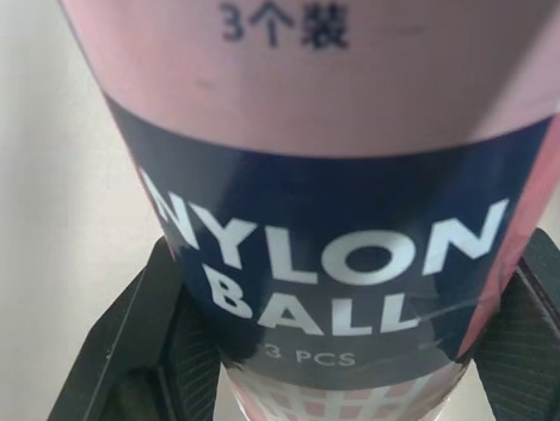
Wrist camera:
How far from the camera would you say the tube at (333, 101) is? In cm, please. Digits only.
4.0
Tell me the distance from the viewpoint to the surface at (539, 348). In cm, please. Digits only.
6.0
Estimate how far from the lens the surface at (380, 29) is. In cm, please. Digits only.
3.6
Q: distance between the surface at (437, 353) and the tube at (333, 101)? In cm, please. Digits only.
4.0
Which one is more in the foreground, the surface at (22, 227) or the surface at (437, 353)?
surface at (437, 353)
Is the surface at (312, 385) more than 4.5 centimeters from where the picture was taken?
Yep.
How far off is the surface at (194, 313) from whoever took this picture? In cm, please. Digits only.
6.8
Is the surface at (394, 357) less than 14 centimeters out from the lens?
Yep.
